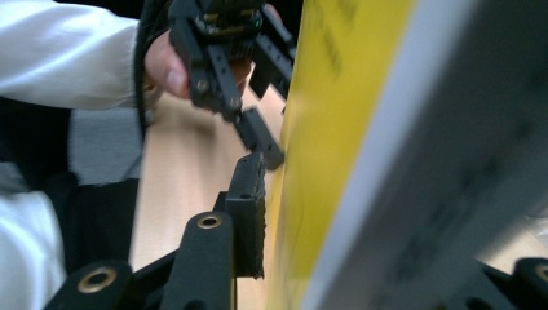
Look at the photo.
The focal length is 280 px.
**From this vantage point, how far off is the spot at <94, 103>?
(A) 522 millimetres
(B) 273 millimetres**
B

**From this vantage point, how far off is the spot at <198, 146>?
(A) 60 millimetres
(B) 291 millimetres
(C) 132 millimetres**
B

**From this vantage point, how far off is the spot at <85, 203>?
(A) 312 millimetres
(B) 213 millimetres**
A

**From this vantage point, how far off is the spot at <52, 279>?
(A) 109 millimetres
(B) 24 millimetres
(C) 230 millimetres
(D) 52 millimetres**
C

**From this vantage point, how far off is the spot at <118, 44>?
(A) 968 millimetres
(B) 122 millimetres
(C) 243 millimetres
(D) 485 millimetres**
C

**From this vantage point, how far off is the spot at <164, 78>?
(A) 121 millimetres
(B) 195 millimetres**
B

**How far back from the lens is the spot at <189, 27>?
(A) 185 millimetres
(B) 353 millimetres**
A

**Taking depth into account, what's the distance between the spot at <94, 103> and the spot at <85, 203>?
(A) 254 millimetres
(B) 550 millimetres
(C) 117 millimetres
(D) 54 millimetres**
C

